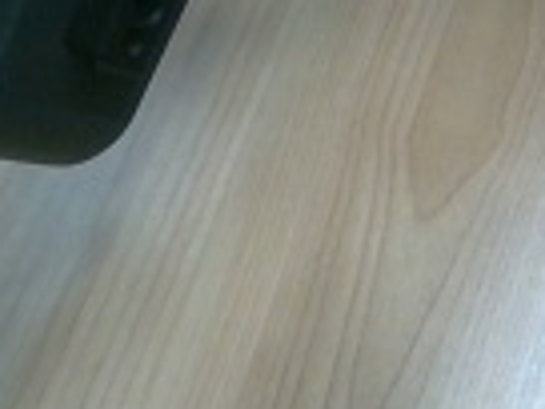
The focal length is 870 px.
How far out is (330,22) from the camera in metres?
0.260

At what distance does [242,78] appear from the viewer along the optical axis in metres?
0.250

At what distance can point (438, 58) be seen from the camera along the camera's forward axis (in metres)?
0.255

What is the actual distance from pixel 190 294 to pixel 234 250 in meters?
0.016

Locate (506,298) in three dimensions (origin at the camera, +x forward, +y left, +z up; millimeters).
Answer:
(223, -56, -23)

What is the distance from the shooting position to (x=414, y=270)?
225 mm

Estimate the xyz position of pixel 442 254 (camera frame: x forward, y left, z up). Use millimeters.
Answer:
(228, -41, -13)

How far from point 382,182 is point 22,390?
107mm

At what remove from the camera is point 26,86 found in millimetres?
96

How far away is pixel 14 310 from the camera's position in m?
0.216

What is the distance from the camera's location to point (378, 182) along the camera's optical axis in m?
0.236

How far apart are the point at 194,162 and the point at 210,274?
3.3 centimetres

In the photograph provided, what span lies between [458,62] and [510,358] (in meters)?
0.086

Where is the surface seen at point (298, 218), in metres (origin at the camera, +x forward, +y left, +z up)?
(0.231, -0.006, -0.004)

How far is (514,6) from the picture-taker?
264mm

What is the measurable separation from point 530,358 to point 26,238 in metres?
0.129

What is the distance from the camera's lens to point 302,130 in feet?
0.798
